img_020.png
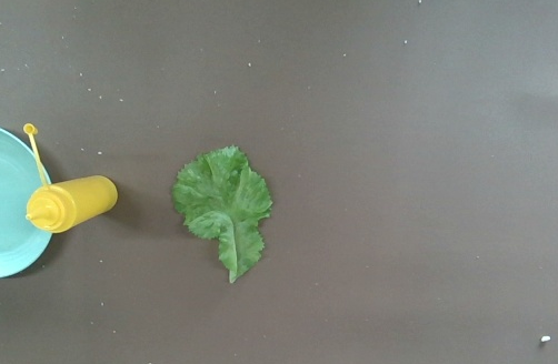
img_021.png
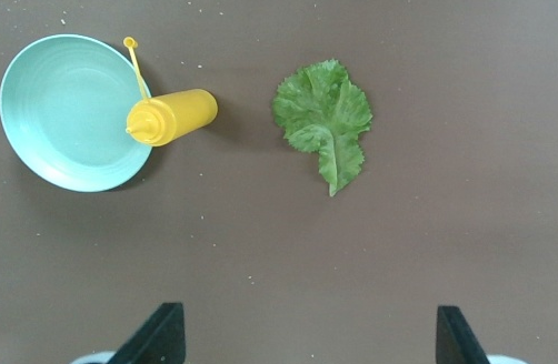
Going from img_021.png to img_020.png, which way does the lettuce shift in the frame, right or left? Left
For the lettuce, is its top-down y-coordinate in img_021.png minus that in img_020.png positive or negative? Negative
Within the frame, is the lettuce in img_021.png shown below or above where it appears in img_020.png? Above
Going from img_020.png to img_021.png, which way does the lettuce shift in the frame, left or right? Right
